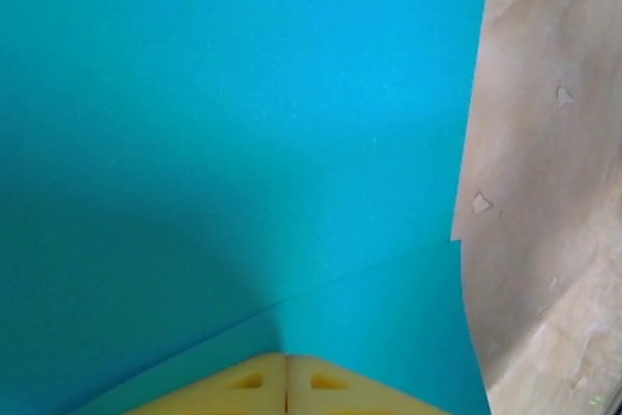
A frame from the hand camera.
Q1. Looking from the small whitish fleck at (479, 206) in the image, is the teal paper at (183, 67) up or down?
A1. up

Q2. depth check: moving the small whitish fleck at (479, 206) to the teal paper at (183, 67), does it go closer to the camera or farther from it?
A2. closer

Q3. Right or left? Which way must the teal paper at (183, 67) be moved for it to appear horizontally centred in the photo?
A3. right

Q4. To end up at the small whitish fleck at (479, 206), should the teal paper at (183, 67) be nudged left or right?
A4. right

